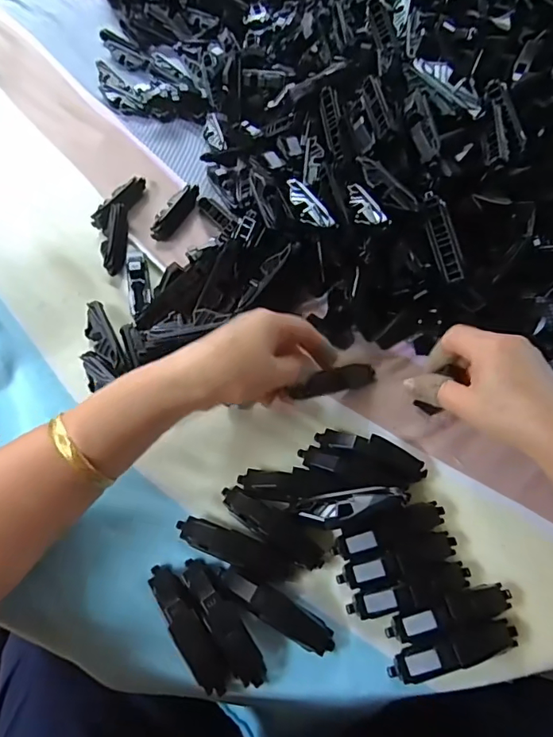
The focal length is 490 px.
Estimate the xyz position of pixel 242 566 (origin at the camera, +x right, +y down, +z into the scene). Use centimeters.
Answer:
(-2.2, 12.7, 31.2)

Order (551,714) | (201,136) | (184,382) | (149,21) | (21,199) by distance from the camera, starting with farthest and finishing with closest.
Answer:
1. (149,21)
2. (201,136)
3. (21,199)
4. (551,714)
5. (184,382)

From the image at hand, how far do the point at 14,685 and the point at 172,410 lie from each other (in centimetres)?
24.6

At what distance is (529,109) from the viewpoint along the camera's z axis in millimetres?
442

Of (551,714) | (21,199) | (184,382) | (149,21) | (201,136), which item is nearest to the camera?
(184,382)

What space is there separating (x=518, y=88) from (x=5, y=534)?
53.7 centimetres

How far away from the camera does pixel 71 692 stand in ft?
1.132

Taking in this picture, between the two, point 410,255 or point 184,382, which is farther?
point 410,255

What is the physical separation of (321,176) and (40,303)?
0.274 meters

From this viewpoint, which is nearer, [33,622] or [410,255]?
[33,622]

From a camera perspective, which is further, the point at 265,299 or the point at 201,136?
the point at 201,136

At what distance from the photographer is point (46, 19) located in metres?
0.713

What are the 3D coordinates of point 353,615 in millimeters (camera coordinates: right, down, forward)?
(49, 157, 310)

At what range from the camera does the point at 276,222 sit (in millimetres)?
430

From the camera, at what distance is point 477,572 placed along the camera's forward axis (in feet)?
1.072

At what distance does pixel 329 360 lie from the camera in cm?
36.9

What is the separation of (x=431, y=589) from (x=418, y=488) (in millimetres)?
70

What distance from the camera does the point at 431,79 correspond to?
0.441m

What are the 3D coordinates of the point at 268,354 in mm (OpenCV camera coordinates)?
(-5, -9, 314)

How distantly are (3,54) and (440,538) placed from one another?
78.6cm

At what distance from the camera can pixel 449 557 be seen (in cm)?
32.7

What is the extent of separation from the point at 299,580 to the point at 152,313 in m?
0.240

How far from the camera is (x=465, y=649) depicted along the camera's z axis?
28.5cm
